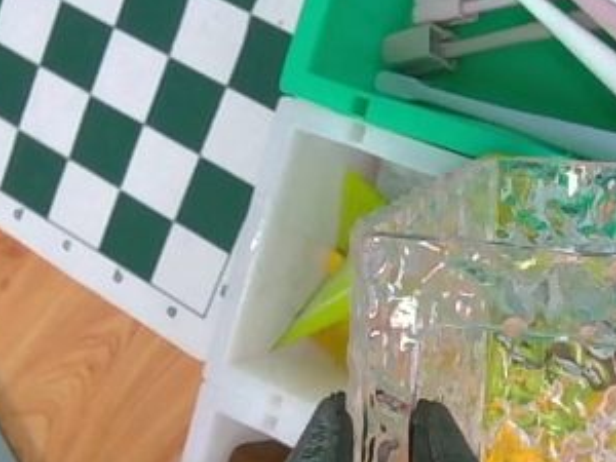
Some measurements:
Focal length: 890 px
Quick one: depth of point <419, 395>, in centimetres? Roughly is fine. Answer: 13 cm
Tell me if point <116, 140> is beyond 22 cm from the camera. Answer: yes
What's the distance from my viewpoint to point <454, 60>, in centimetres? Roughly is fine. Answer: 38 cm
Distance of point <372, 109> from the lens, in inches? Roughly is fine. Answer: 13 in
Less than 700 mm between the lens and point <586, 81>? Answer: yes
